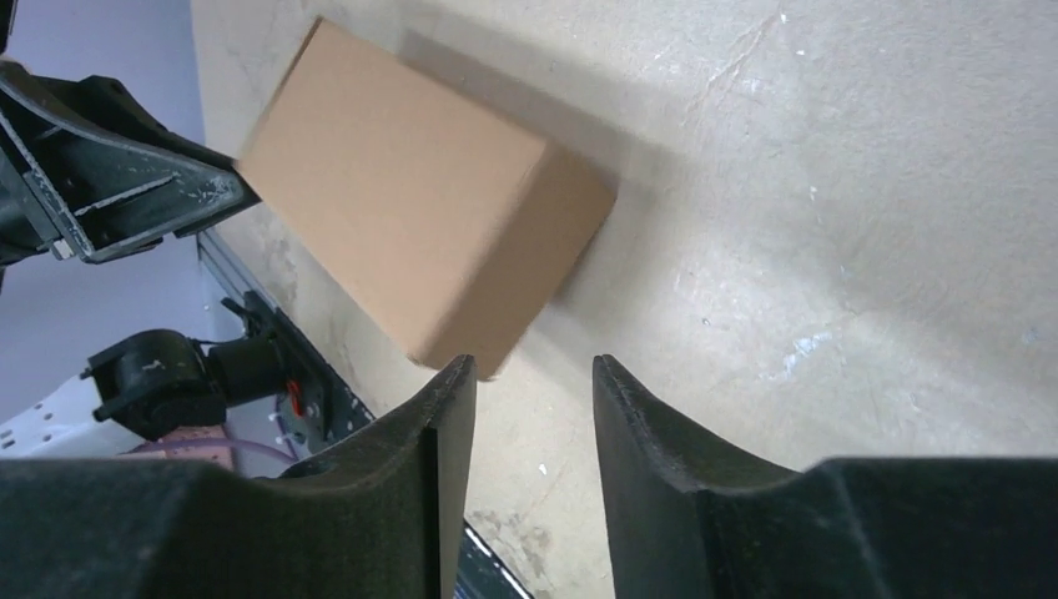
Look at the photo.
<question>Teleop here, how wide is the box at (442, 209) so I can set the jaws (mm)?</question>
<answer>92 mm</answer>
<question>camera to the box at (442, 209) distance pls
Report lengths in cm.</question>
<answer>20.4 cm</answer>
